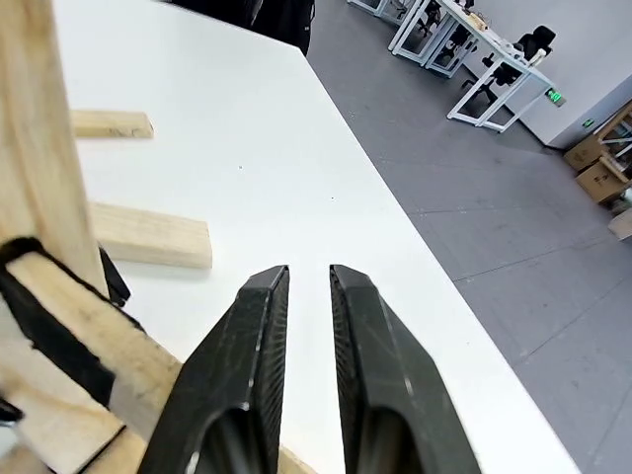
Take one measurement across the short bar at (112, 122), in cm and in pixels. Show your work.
Real size ≈ 2.6 cm
Edge pixels: (112, 137), (113, 110)
Apparent size = √((113 - 112)² + (137 - 110)²) = 27 px
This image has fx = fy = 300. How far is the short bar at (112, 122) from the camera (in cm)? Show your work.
Depth = focal length × real size / apparent size = 300 × 2.6 / 27 = 28.9 cm
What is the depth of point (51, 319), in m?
0.068
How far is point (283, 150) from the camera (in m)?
0.364
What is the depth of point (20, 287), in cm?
7.0
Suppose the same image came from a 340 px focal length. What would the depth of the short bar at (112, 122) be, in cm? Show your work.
Depth = focal length × real size / apparent size = 340 × 2.6 / 27 = 32.7 cm
